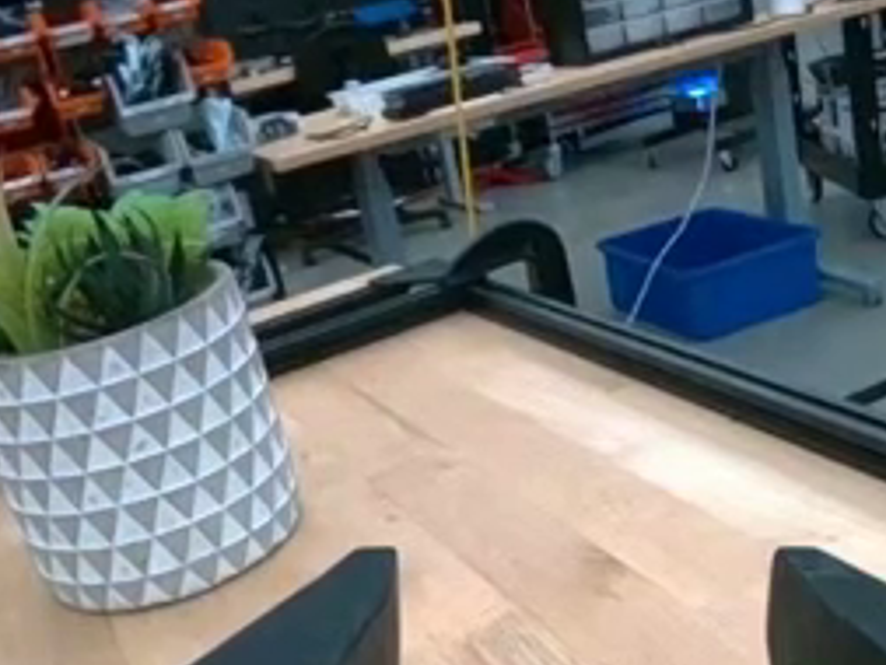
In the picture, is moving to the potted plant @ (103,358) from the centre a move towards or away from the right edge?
Away from

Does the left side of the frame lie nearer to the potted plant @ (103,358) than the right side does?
Yes

